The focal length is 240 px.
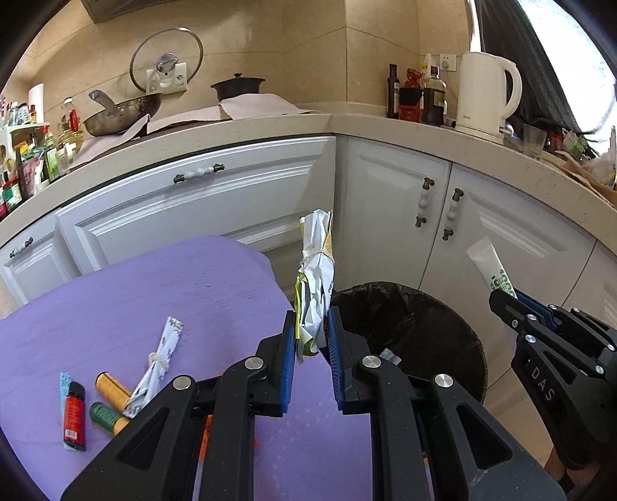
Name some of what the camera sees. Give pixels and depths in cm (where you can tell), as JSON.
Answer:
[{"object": "kettle", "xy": [486, 96]}, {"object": "crumpled packet", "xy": [314, 278], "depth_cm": 11.8}, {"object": "corner cabinets", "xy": [405, 200], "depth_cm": 52.5}, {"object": "small bottle", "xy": [73, 416]}, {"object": "desk", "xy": [193, 293], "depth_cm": 24.8}, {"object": "tied wrapper", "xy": [158, 366], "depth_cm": 15.2}]

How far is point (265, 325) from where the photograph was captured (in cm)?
21.3

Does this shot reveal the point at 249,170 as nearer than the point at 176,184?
No

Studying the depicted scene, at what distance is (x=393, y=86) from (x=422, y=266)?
670 millimetres

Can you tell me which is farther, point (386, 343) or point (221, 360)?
point (386, 343)

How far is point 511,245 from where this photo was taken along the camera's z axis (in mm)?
326

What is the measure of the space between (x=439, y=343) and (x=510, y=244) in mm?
237

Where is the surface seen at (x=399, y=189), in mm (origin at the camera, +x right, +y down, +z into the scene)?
(214, -169, 531)

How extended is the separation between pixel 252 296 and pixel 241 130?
1.452 ft

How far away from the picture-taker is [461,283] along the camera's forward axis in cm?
45.5

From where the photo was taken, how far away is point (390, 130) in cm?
45.7

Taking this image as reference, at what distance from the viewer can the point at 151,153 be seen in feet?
1.317

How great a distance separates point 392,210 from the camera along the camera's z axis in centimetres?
57.3

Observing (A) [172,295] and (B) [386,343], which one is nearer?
(A) [172,295]

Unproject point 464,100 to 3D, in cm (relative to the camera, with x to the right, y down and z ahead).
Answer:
(39.9, -41.5, 41.5)

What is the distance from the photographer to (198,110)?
1.612ft

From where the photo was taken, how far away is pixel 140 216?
0.427 metres

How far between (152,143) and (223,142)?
0.174 meters
